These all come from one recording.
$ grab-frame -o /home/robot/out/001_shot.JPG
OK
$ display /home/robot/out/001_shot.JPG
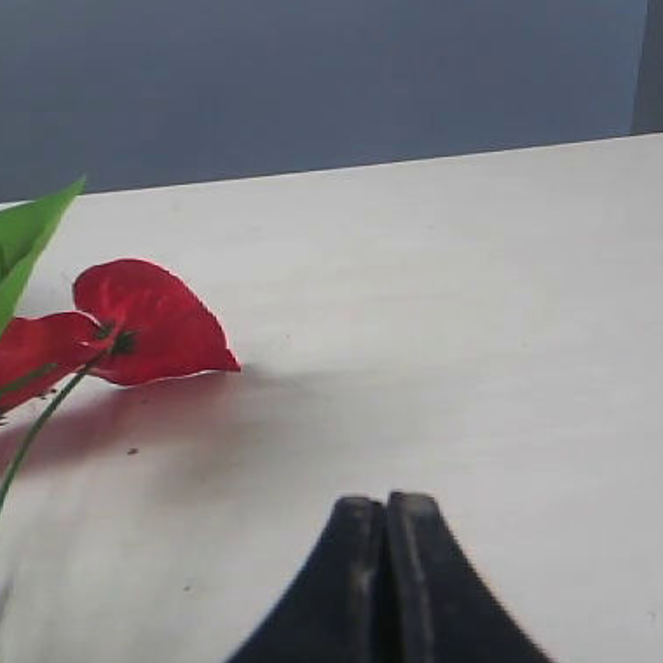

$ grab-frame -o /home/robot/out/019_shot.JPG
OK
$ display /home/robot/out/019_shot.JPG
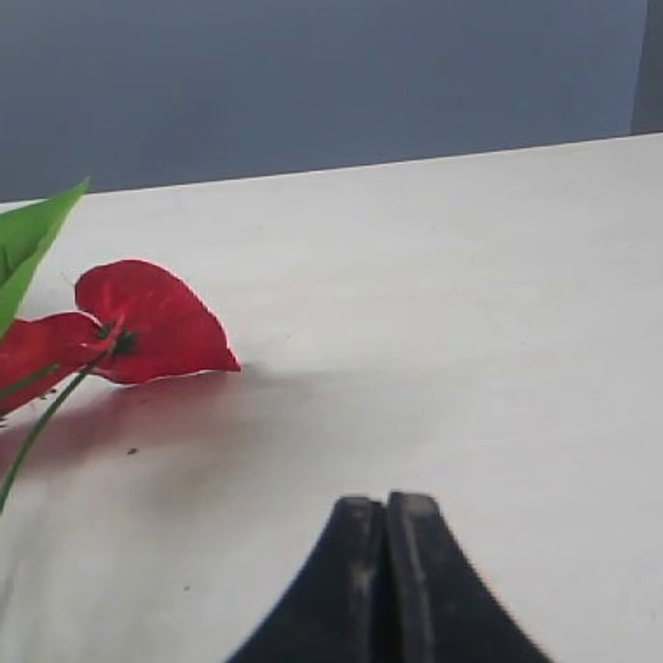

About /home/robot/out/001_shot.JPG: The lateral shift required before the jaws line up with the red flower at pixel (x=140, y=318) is 112 mm left.
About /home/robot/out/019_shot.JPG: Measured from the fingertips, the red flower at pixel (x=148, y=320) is 305 mm away.
